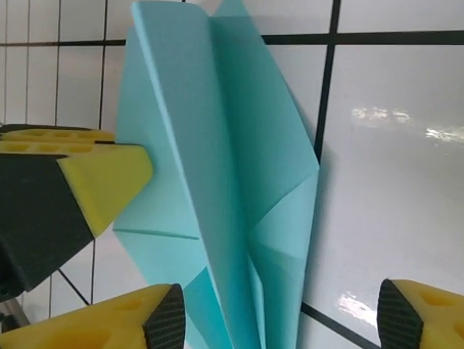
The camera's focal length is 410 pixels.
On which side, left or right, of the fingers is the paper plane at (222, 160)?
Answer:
I'd say left.
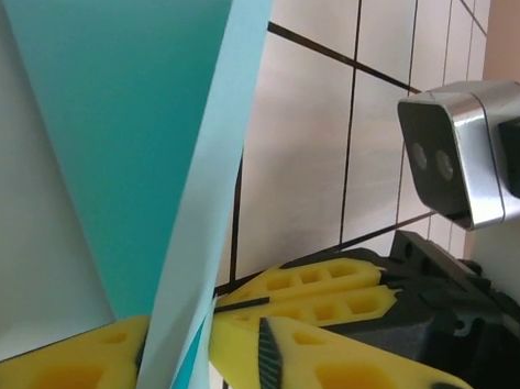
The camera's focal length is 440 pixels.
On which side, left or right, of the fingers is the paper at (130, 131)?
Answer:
I'd say left.
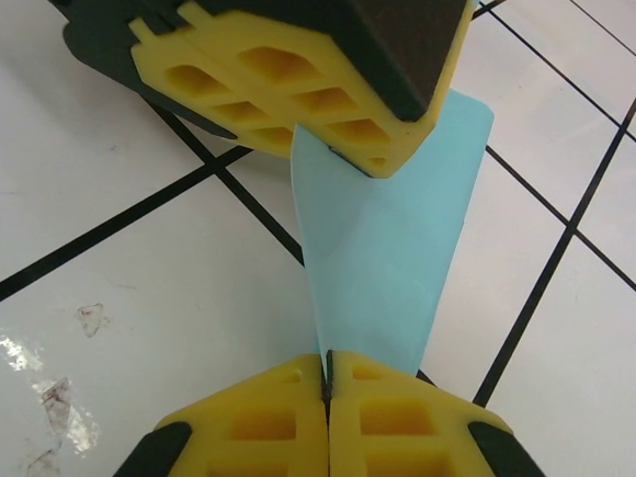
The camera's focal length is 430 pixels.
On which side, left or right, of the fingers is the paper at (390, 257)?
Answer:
I'd say right.
